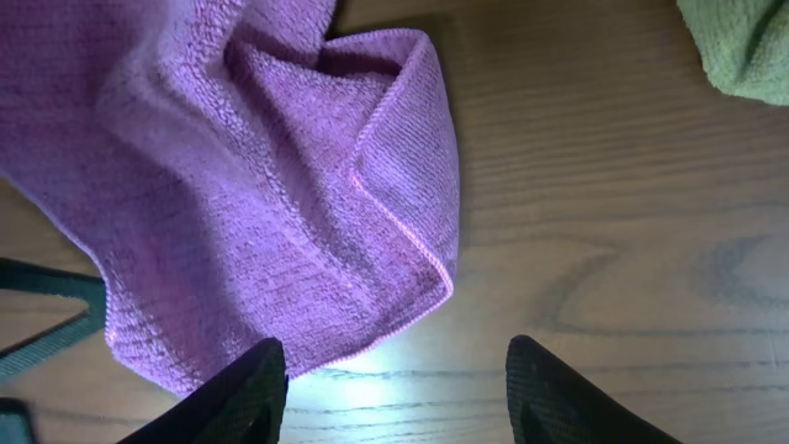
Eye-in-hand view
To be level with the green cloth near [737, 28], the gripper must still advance 5 inches.
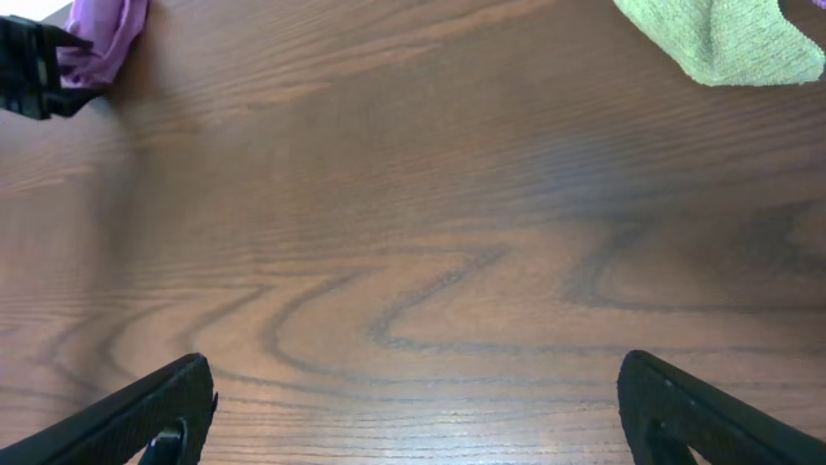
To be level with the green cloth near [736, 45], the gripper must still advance 7 inches.
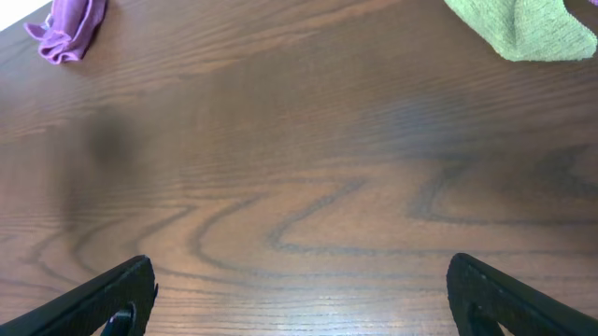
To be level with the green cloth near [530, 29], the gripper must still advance 7 inches.
